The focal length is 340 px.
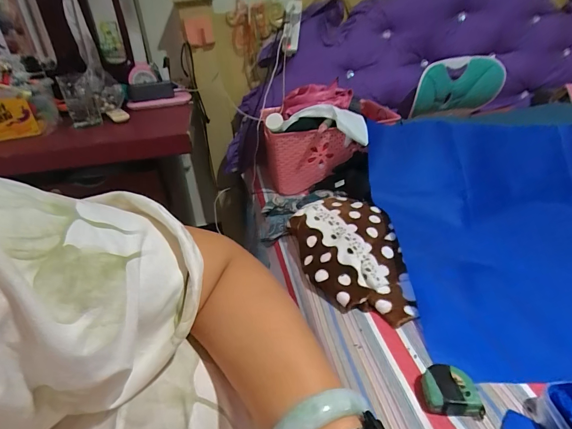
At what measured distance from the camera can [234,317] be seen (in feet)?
0.748

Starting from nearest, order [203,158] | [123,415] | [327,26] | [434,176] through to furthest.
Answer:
[123,415] → [434,176] → [327,26] → [203,158]

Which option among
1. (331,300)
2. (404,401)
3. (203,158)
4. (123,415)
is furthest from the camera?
(203,158)

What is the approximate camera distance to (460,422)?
0.472 metres

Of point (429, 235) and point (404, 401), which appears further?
point (429, 235)

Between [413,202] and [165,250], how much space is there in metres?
0.782

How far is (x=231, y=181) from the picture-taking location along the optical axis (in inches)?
52.52

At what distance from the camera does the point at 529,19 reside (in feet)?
4.271

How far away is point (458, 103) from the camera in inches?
51.30

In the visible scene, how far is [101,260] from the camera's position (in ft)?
0.594

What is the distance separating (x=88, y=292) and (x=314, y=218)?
0.661m

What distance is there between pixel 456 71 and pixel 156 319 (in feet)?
4.470

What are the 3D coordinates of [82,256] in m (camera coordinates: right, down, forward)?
(-0.110, 0.023, 0.174)

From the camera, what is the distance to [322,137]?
981 mm

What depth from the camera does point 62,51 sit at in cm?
103.9

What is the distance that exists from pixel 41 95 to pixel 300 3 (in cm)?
90.2

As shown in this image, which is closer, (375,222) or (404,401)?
(404,401)

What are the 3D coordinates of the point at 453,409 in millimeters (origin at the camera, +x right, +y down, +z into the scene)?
(227, 267, 473)

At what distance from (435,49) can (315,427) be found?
1.422 metres

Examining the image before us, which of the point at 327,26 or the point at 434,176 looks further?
the point at 327,26

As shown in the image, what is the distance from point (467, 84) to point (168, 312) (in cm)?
137.9

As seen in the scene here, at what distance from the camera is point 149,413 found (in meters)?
0.219

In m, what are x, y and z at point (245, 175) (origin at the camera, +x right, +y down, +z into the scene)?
(-0.160, -0.152, 1.298)
